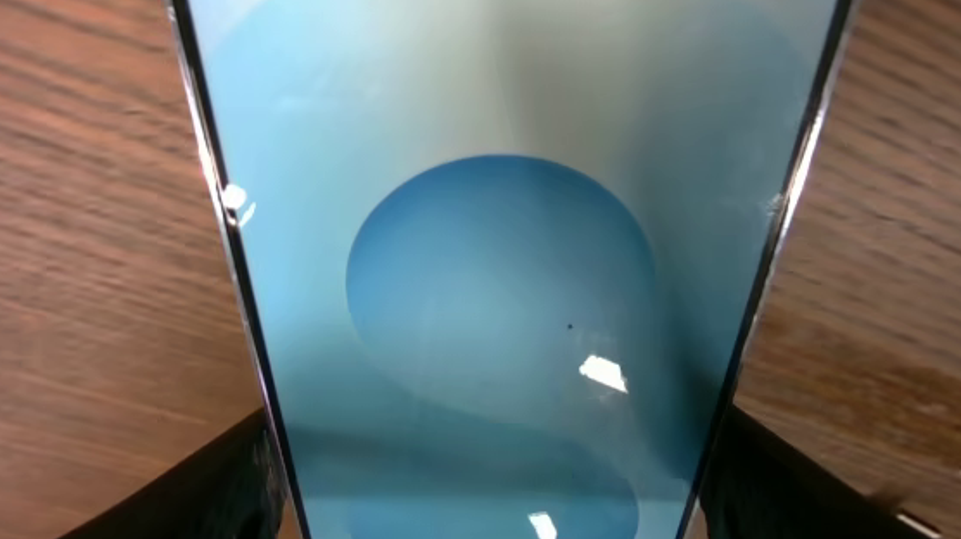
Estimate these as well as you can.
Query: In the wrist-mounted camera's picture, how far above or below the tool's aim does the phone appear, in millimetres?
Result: I'd say 57 mm up.
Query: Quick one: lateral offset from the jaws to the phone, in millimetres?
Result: Maybe 4 mm to the right.
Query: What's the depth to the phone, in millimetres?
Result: It's roughly 68 mm from the lens.
